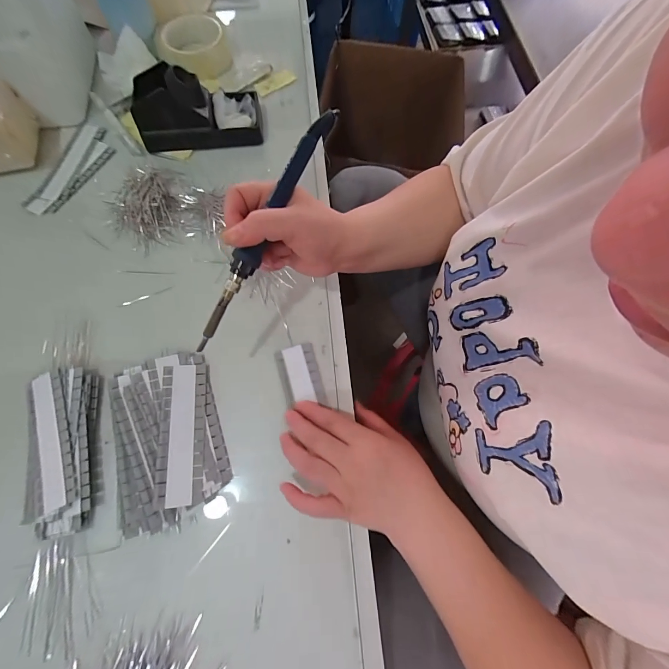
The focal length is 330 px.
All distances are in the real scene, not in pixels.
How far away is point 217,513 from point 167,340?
0.604ft

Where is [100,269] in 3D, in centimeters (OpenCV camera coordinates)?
(-27.4, -7.6, 38.1)

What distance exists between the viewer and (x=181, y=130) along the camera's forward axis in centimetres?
41.7

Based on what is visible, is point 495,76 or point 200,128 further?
point 495,76

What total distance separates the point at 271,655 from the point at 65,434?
26.0 centimetres

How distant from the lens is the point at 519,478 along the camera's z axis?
23.9cm

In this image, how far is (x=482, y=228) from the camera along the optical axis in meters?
0.277

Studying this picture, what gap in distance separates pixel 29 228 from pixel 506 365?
54.4 cm

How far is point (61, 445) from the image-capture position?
11.96 inches

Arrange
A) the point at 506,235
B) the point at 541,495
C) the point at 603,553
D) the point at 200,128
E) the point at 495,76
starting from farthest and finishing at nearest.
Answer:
the point at 495,76
the point at 200,128
the point at 506,235
the point at 541,495
the point at 603,553

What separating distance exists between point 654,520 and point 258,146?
0.516 metres

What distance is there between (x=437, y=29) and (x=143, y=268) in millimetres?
1477

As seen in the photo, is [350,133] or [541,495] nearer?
[541,495]

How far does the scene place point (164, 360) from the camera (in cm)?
33.1

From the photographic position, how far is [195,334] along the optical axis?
1.181ft

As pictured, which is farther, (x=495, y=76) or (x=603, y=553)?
(x=495, y=76)

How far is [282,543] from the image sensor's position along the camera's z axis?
326 millimetres

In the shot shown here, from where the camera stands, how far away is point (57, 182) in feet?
1.378

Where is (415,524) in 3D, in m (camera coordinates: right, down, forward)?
(0.067, 0.158, 0.284)

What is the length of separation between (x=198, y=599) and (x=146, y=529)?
0.243 ft

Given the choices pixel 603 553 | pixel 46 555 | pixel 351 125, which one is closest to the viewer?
pixel 603 553

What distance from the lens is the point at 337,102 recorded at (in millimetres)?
987

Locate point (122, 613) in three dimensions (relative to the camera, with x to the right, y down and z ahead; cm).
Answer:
(-17.5, 22.9, 27.8)
